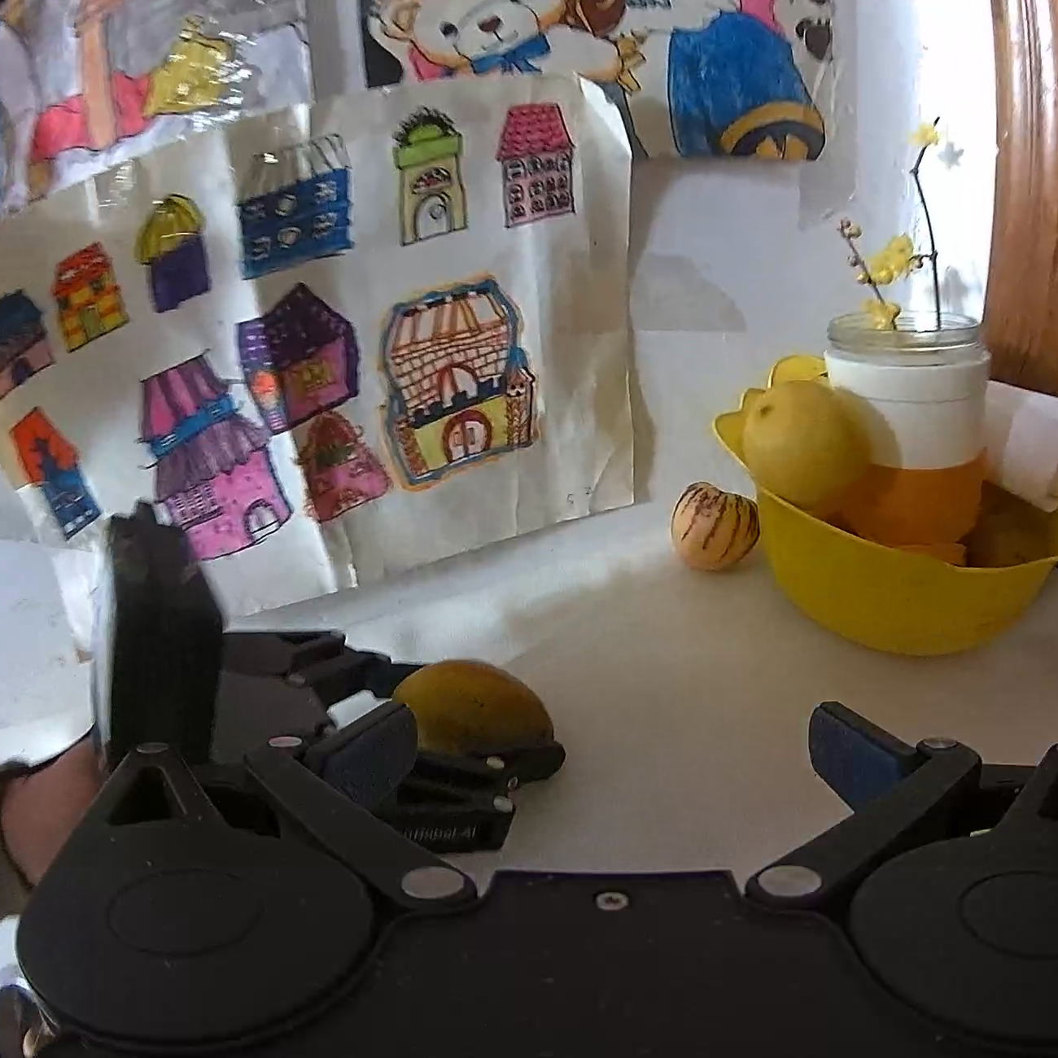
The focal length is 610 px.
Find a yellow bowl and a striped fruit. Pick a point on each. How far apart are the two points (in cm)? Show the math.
Yellow bowl: pixel (892, 601), depth ≈ 25.2 cm
Striped fruit: pixel (711, 526), depth ≈ 34.3 cm
Difference in the image plane ≈ 7.8 cm
Depth difference = 34.3 - 25.2 = 9.1 cm
Total distance = sqrt(difference in the image plane^2 + depth difference^2) = sqrt(7.8^2 + 9.1^2) = 12.0 cm
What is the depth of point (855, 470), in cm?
23.9
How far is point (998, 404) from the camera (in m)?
0.270
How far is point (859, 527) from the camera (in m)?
0.269
